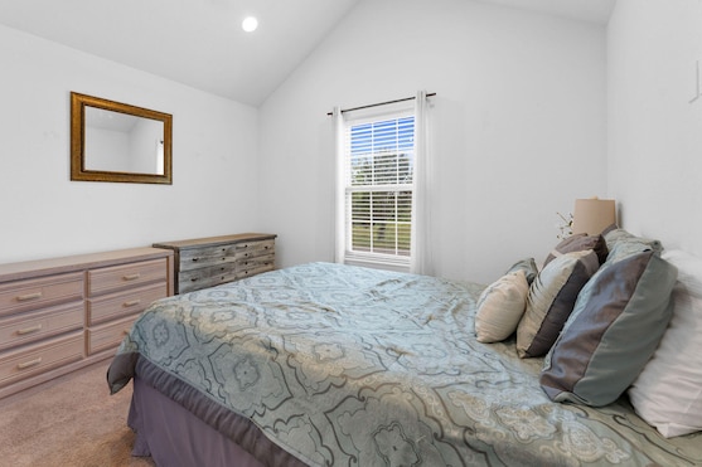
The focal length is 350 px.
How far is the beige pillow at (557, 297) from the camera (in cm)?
120.2
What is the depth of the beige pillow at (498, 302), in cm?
136.0
